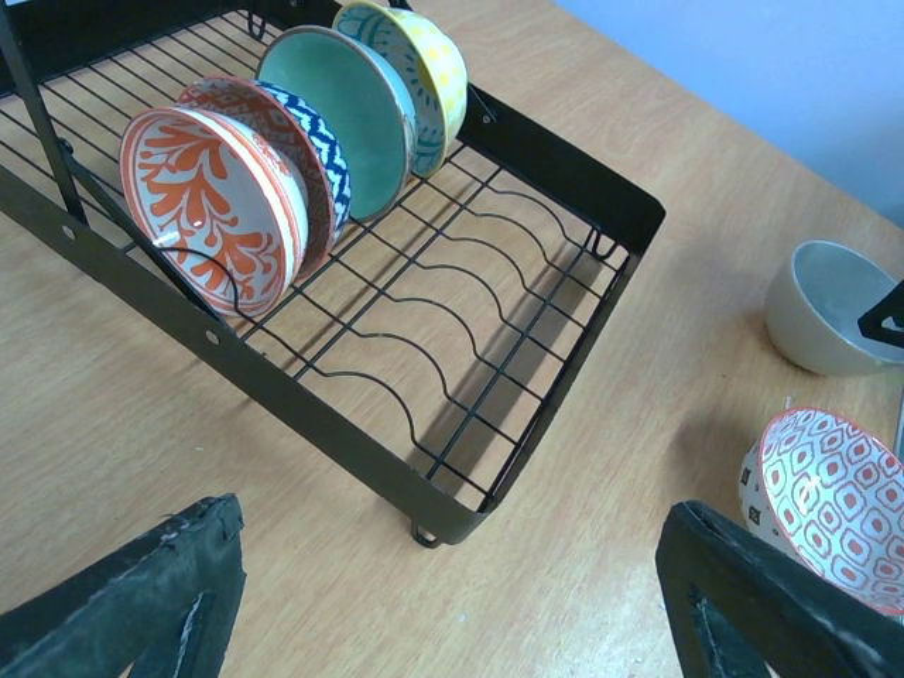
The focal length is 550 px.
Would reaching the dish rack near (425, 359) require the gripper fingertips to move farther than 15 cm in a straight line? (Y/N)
Y
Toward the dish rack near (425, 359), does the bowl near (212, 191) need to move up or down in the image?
down
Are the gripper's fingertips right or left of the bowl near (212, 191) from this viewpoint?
right
